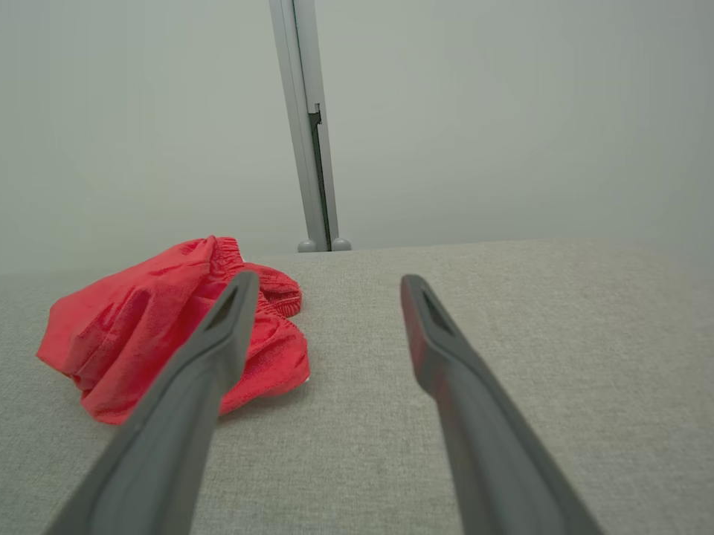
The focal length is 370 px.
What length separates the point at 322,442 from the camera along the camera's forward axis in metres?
0.213

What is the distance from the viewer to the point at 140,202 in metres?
0.704

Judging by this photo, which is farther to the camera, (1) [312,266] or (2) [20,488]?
(1) [312,266]

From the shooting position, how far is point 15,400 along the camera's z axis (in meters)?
0.250

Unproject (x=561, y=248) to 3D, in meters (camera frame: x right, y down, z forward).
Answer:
(0.222, -0.021, 0.406)

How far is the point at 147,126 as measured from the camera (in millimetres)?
628

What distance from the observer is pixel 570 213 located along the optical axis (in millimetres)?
675

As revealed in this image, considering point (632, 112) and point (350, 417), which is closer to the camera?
point (350, 417)

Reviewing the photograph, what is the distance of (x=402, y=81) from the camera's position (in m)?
0.578

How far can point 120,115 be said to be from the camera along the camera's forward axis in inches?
24.38

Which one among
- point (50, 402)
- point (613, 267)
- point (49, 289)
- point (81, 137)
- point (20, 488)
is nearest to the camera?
point (20, 488)

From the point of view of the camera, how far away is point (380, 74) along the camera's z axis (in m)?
0.573

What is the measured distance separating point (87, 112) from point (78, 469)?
0.667 m

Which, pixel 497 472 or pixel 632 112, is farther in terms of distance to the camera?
pixel 632 112

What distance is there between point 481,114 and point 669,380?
1.577ft

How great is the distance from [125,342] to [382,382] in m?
0.161

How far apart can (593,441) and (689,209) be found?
2.187 feet

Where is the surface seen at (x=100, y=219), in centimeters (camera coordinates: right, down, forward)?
(-54.4, -10.3, 73.0)

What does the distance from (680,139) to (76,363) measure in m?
0.830

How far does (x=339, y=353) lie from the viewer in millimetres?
274

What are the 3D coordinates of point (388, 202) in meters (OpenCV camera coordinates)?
(0.058, -0.123, 0.684)

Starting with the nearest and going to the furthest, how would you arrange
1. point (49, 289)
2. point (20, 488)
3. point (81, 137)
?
point (20, 488)
point (49, 289)
point (81, 137)

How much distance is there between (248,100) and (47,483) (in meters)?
0.578
